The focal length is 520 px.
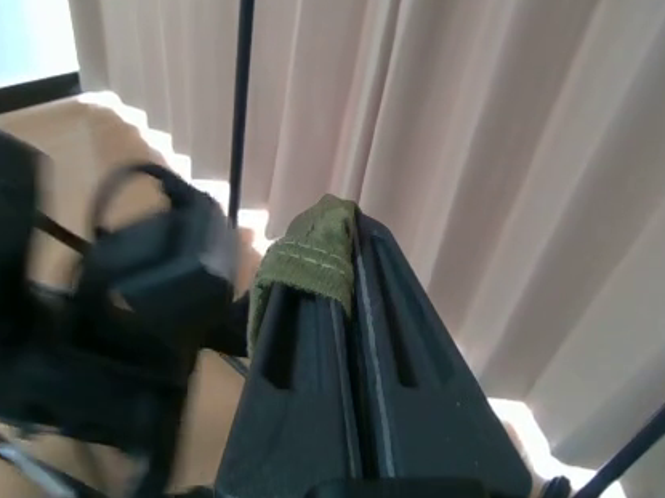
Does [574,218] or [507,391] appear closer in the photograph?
[574,218]

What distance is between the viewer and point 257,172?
1.293m

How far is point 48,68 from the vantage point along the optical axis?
6.083 feet

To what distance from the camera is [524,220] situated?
0.903m

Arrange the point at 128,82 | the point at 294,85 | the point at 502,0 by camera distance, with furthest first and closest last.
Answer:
the point at 128,82
the point at 294,85
the point at 502,0

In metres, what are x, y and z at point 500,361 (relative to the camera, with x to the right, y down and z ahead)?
(0.338, 0.226, 1.079)

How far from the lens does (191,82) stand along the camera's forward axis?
1.238 metres

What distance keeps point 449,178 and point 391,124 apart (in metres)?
0.140

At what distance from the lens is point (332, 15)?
35.65 inches

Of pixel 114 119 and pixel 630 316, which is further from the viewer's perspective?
pixel 114 119

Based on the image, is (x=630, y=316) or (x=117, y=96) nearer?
(x=630, y=316)

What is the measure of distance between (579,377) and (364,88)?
26.10 inches

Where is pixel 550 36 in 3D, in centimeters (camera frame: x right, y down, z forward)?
(29.2, -28.7, 71.8)

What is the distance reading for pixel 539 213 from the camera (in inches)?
34.71

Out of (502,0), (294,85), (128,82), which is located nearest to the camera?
(502,0)

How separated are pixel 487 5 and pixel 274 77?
0.480 m

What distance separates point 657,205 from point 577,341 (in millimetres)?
300

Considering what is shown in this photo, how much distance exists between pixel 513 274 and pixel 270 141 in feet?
1.989

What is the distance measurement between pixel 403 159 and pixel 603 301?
41.2cm

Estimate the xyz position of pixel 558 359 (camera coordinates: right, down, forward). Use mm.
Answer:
(418, 205, 996)

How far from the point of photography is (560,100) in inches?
30.39

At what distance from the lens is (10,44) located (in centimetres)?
171.9

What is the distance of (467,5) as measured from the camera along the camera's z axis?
0.786 meters
